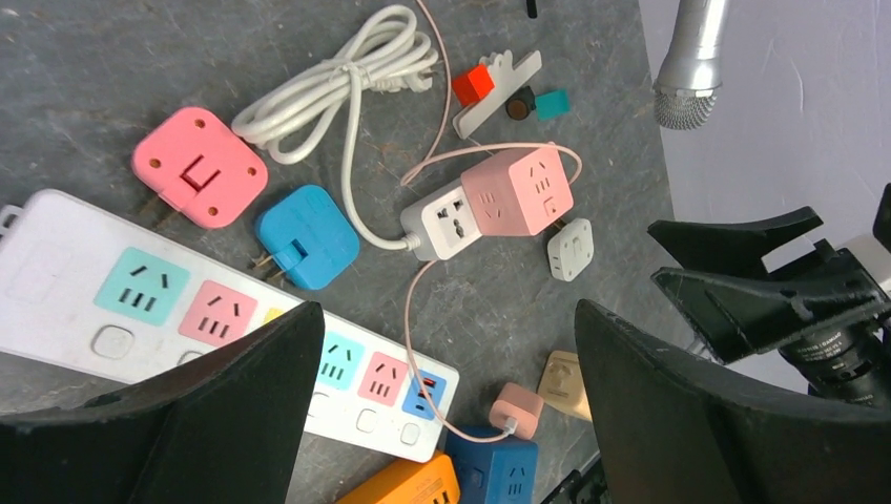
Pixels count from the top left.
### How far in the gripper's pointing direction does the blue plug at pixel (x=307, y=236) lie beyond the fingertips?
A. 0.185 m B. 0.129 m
B

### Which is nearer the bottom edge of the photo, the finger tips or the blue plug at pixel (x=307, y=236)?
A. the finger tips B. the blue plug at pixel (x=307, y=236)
A

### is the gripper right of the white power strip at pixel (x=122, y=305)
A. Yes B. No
A

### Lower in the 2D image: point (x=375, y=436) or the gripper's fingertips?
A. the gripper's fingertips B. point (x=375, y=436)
B

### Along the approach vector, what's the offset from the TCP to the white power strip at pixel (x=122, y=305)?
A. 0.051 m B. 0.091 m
A

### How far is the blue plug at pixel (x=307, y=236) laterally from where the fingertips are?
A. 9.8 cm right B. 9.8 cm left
B

